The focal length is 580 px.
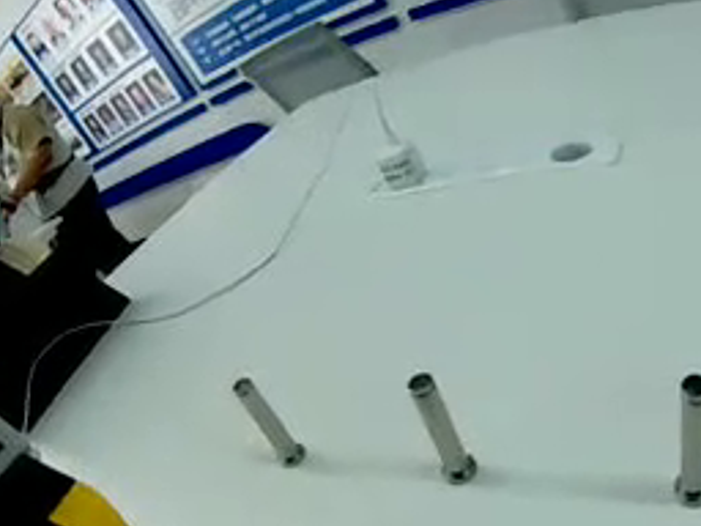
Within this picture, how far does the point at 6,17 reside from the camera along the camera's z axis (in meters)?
3.06

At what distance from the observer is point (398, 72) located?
3.719ft

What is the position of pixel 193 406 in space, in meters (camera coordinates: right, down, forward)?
(-0.118, 0.107, 0.411)

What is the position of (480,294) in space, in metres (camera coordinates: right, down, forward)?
(0.085, 0.018, 0.371)

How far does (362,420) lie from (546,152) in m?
0.33

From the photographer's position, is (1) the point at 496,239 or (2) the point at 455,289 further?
(1) the point at 496,239

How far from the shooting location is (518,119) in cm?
61.4

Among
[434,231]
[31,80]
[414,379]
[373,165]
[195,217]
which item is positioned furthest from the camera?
[31,80]

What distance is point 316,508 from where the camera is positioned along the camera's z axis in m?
0.27

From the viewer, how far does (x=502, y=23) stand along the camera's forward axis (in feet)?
6.81

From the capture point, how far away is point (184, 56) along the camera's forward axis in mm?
2793

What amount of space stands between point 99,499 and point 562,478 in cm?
18.7

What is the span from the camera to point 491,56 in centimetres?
92.9

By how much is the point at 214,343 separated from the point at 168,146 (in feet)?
10.03

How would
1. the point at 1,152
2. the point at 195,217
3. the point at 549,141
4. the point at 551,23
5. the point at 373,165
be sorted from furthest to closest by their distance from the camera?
the point at 1,152 → the point at 551,23 → the point at 195,217 → the point at 373,165 → the point at 549,141

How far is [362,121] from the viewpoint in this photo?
0.90 m

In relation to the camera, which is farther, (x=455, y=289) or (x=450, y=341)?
(x=455, y=289)

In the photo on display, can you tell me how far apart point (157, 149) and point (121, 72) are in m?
0.54

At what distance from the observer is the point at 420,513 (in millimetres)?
243

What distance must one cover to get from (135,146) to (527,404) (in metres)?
3.51

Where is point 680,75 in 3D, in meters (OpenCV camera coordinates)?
(0.370, -0.221, 0.541)

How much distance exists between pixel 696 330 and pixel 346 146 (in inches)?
24.10

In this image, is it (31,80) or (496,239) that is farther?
(31,80)
